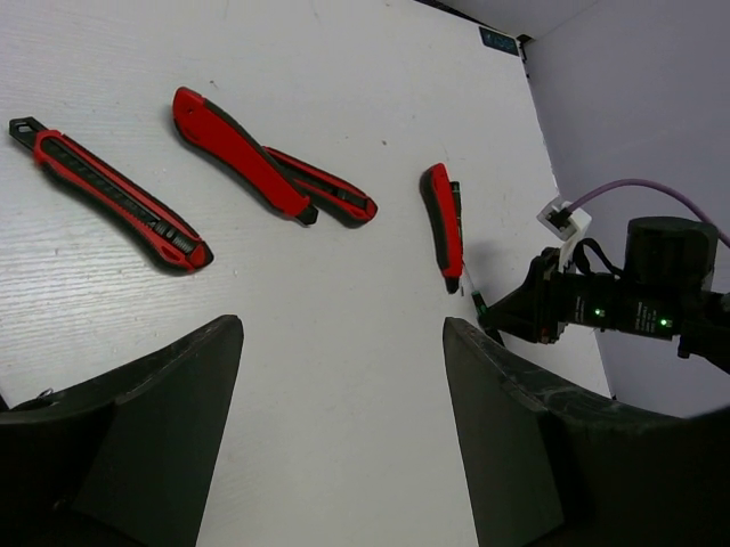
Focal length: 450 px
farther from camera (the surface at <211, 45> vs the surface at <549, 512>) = The surface at <211, 45>.
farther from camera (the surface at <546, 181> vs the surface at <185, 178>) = The surface at <546, 181>.
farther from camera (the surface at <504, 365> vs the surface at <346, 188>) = The surface at <346, 188>.
